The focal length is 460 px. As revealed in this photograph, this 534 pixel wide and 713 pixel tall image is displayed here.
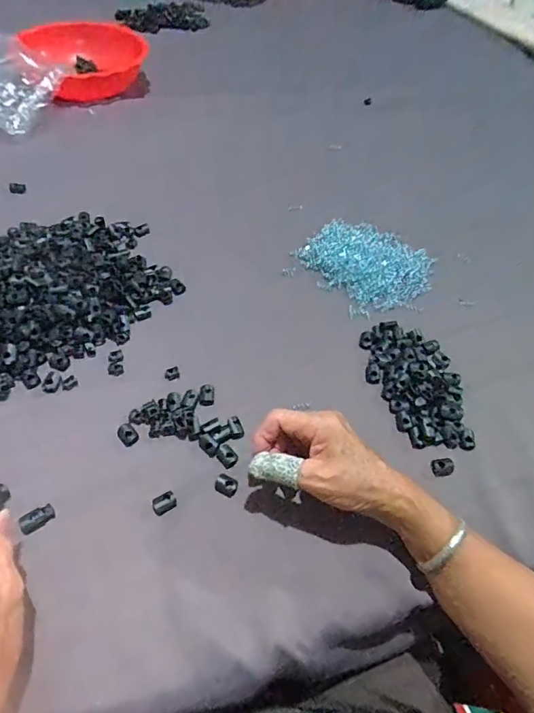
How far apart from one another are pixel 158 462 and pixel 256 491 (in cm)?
9.8

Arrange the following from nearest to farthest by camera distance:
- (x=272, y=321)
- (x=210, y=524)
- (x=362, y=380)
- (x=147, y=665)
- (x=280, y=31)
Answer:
(x=147, y=665) < (x=210, y=524) < (x=362, y=380) < (x=272, y=321) < (x=280, y=31)

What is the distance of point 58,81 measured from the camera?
30.42 inches

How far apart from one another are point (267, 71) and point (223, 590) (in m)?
1.065

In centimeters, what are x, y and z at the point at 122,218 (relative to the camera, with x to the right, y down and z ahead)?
(-20.4, -19.5, 64.9)

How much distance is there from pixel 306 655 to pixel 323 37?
51.56 inches

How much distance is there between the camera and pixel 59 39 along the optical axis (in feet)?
2.906

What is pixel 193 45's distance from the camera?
3.560ft

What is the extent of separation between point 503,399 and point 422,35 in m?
0.946

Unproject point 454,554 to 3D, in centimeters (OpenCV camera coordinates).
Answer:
(14.7, 15.5, 36.0)

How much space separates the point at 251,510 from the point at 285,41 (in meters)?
1.159

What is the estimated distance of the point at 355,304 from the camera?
583 mm

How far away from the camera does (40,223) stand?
0.640 metres

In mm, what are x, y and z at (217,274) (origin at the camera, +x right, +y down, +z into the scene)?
(-69, -113, 634)

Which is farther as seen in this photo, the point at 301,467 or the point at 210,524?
the point at 210,524

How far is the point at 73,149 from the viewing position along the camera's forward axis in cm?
71.5

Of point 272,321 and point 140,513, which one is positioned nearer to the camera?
point 140,513

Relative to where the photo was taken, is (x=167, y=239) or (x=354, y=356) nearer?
(x=354, y=356)

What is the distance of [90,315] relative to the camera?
508mm

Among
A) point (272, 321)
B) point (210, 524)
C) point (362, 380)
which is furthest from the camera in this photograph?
point (272, 321)

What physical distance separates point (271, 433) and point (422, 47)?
3.753 feet

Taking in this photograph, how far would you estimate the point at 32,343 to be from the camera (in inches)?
19.36

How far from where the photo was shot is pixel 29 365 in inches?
19.32
